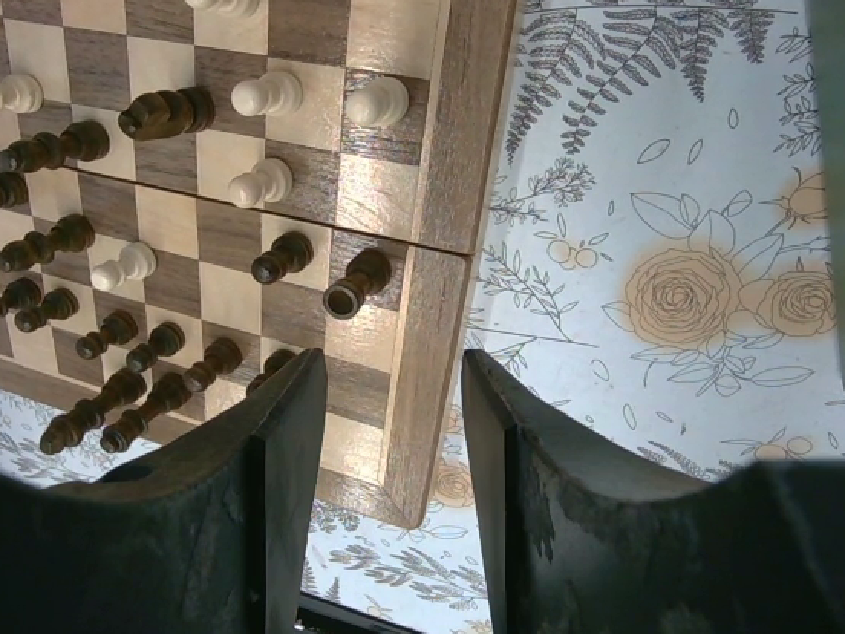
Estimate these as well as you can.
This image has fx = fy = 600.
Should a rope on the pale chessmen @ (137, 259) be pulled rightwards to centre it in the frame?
Yes
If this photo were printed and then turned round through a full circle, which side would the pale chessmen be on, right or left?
Left
